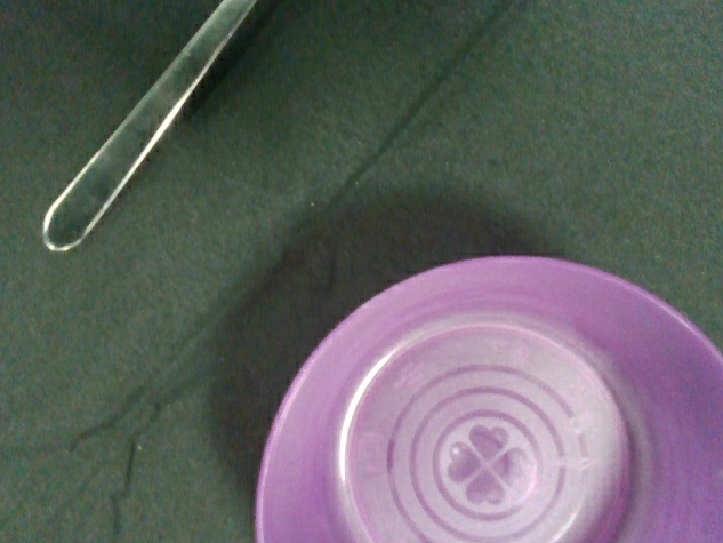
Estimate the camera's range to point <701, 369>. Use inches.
about 6.4 in
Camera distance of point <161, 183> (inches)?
about 8.3 in
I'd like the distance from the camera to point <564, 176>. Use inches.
about 8.1 in
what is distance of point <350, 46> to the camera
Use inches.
about 8.2 in
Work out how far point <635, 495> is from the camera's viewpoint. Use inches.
about 7.9 in
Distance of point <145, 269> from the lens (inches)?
about 8.3 in
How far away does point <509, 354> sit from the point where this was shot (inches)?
about 8.0 in
